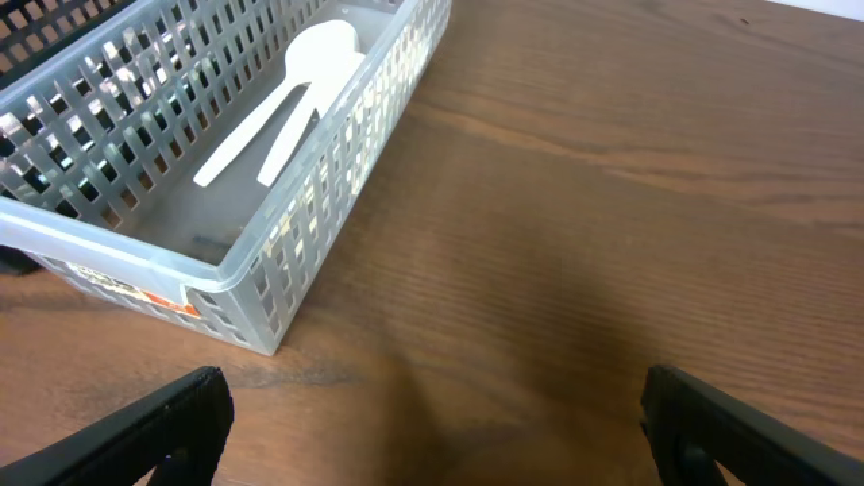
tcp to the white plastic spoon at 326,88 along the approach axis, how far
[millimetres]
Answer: Something like 250 millimetres.
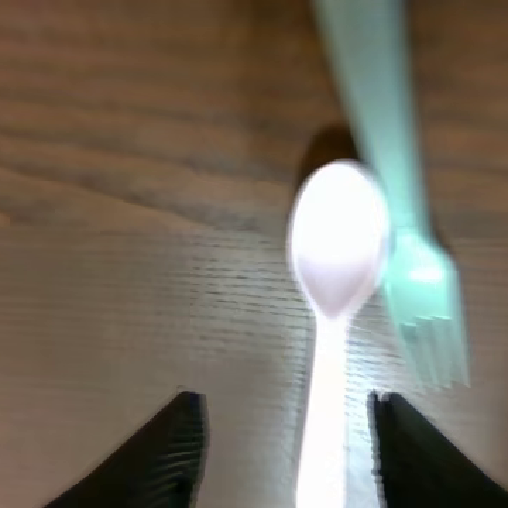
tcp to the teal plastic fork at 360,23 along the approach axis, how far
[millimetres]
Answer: Something like 82 millimetres.
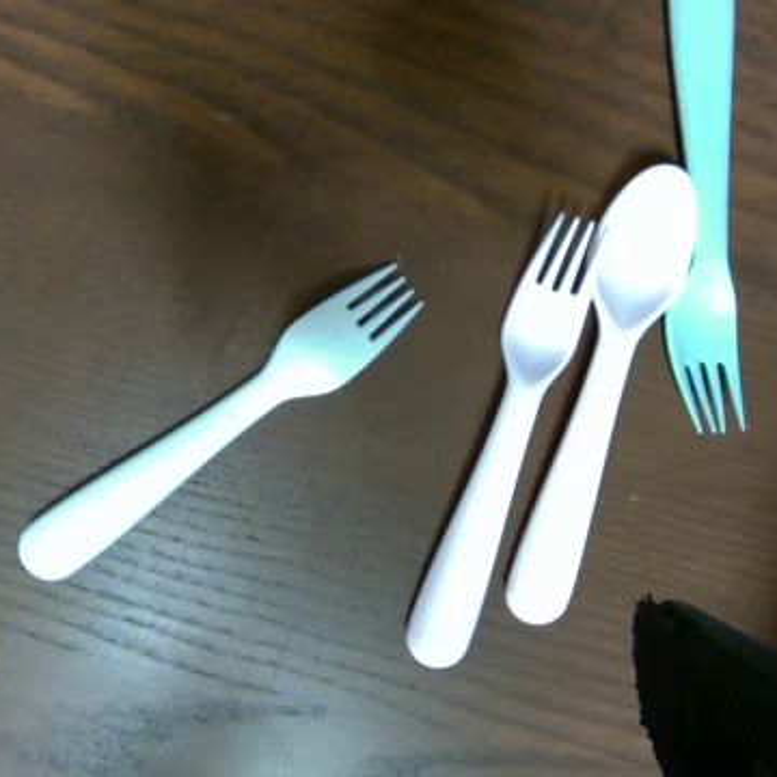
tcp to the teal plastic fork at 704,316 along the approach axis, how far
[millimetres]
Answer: Something like 155 millimetres.
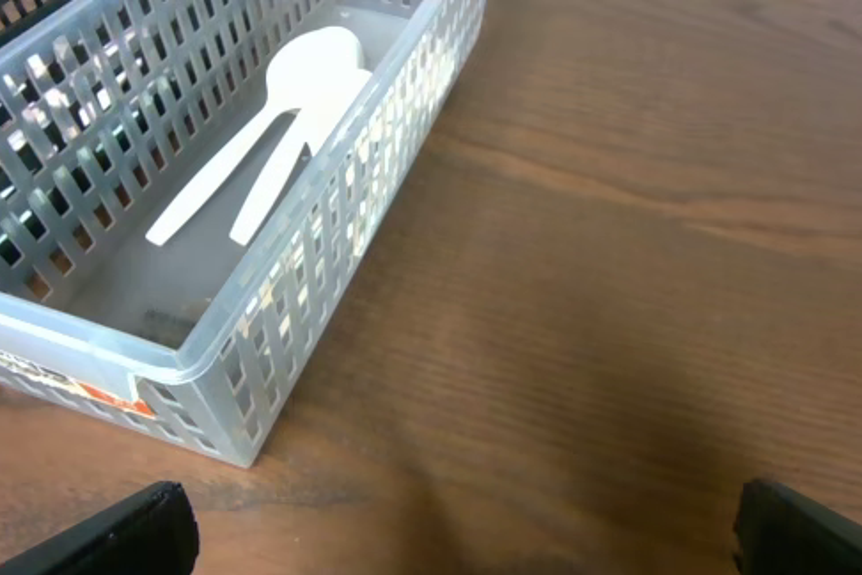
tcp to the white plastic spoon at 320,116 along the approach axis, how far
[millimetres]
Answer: Something like 255 millimetres.
